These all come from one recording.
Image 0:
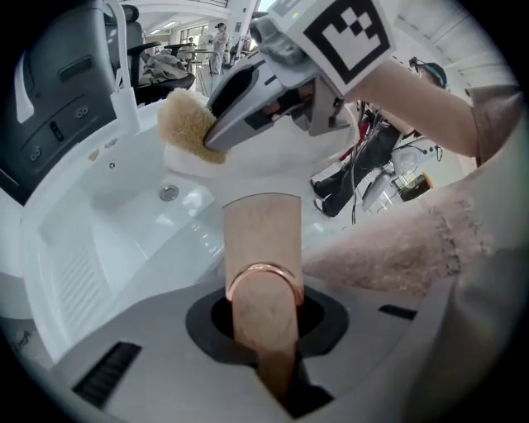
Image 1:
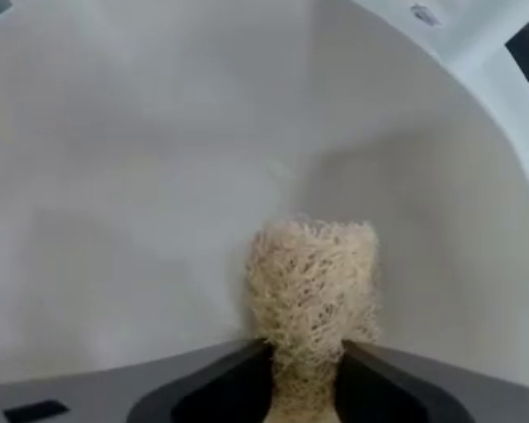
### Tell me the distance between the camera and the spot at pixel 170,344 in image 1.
From the lens, the spot at pixel 170,344 in image 1 is about 111 millimetres away.

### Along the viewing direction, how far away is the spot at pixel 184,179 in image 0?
The distance between the lens and the spot at pixel 184,179 in image 0 is 361 millimetres.

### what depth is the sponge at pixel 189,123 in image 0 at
The distance between the lens and the sponge at pixel 189,123 in image 0 is 91 millimetres.

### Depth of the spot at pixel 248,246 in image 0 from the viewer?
From the lens, the spot at pixel 248,246 in image 0 is about 66 millimetres away.

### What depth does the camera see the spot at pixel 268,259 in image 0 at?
The range from the camera to the spot at pixel 268,259 in image 0 is 64 millimetres.

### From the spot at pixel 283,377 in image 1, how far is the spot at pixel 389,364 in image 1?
From the spot at pixel 283,377 in image 1 to the spot at pixel 389,364 in image 1 it is 48 millimetres.

